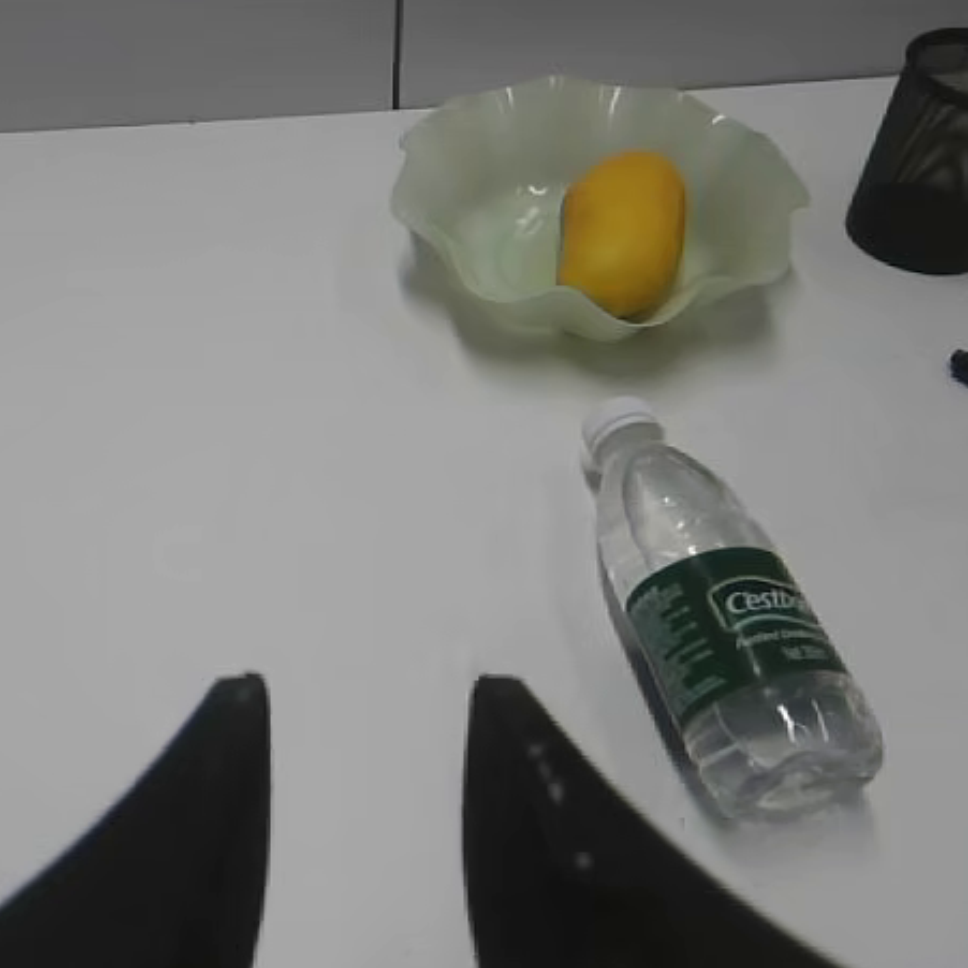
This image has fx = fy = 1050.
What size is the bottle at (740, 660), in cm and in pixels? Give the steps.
Actual size ≈ 17.4 cm
Edge pixels: (604, 407), (817, 804)
Apparent size = √((817 - 604)² + (804 - 407)²) = 451 px
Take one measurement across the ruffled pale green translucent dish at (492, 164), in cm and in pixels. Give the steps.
Actual size ≈ 19.7 cm
Edge pixels: (395, 185), (789, 234)
Apparent size = √((789 - 395)² + (234 - 185)²) = 397 px
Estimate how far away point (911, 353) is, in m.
0.529
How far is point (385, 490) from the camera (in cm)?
46.9
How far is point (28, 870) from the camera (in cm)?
35.3
